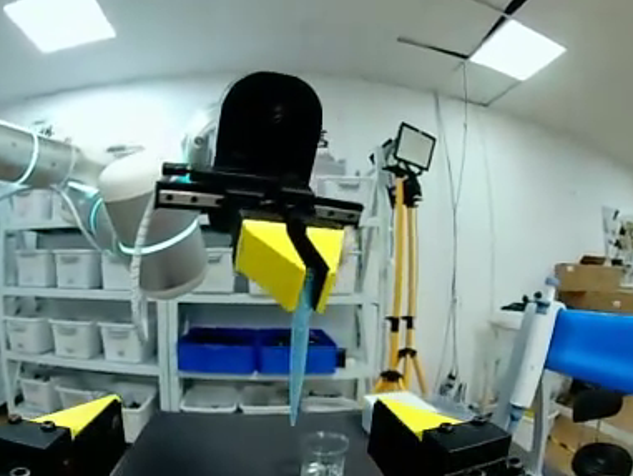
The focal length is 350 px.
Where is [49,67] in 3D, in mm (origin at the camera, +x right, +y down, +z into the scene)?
(-1949, -1425, 1891)

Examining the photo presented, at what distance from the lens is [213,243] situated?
2206 mm

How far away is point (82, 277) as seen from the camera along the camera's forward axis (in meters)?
1.69

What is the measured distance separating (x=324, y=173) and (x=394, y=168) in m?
0.79

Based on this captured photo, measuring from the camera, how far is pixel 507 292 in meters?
2.73

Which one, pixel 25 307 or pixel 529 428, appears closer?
pixel 529 428

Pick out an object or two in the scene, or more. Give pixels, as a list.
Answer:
- beaker (324, 465)
- thin blue pipette (296, 348)

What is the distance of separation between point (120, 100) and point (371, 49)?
1944 mm

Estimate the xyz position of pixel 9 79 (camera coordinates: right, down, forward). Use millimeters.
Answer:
(-2374, -1437, 1815)

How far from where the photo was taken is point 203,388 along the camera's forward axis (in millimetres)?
1947

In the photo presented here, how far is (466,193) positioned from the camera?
2.74 m

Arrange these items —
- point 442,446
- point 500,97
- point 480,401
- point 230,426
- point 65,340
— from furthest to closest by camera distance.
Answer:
point 500,97
point 480,401
point 65,340
point 230,426
point 442,446

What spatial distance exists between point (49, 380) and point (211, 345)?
1182 millimetres

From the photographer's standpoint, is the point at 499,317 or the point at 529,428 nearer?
the point at 529,428

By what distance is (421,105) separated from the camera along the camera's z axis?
2753 mm

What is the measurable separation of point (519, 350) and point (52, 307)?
8.805 feet

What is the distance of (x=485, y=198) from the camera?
9.133ft

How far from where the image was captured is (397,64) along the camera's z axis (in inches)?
95.81
